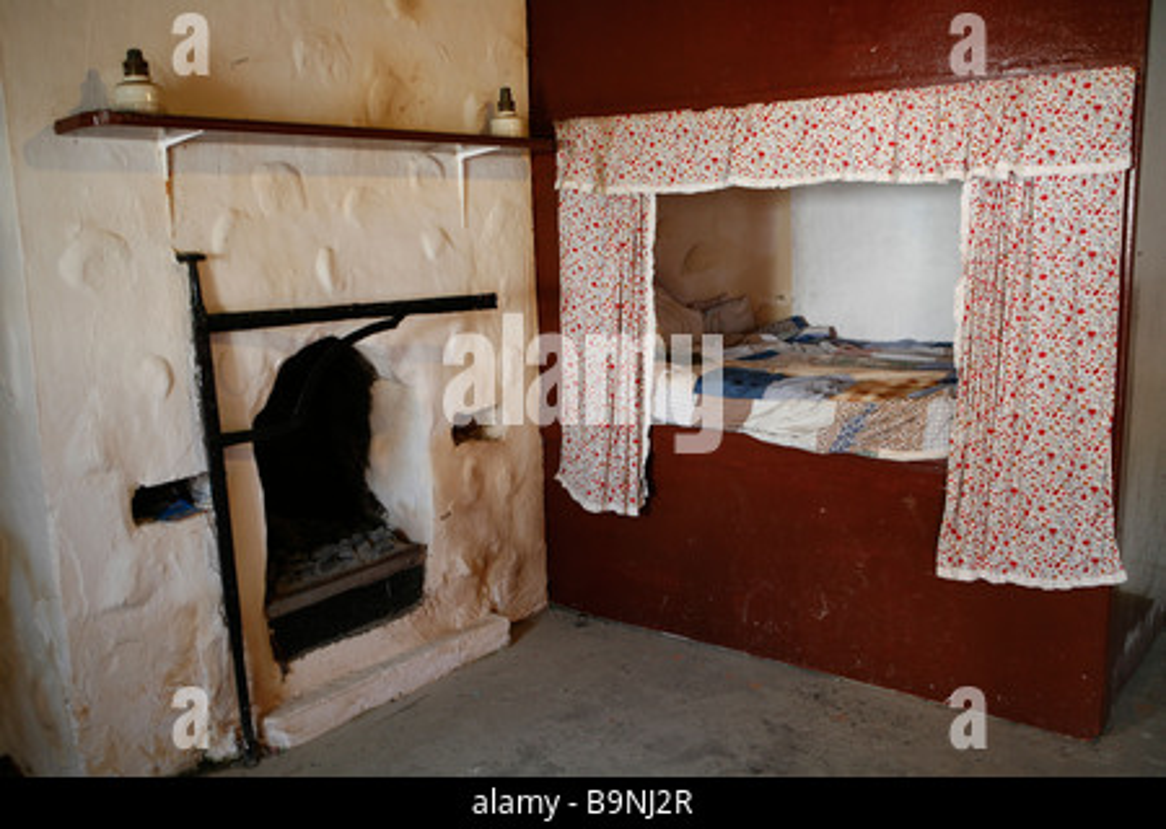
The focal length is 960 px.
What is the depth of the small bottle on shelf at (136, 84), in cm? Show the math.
Endpoints: (136, 48), (137, 112)
Real size ≈ 19.7 cm
Size in the image = √((137 - 136)² + (112 - 48)²) = 64 px
Distance from the camera = focal length × real size / size in the image = 960 × 19.7 / 64 = 295.5 cm
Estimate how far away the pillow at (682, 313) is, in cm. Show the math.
Endpoints: (662, 286), (662, 337)
Real size ≈ 29.7 cm
Size in the image = 337 - 286 = 51 px
Distance from the camera = focal length × real size / size in the image = 960 × 29.7 / 51 = 559.1 cm
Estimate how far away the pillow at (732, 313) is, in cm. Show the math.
Endpoints: (703, 315), (755, 315)
Real size ≈ 32.4 cm
Size in the image = 755 - 703 = 52 px
Distance from the camera = focal length × real size / size in the image = 960 × 32.4 / 52 = 598.2 cm
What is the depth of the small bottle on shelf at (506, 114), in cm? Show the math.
Endpoints: (506, 85), (506, 137)
Real size ≈ 23.0 cm
Size in the image = 137 - 85 = 52 px
Distance from the camera = focal length × real size / size in the image = 960 × 23.0 / 52 = 424.6 cm
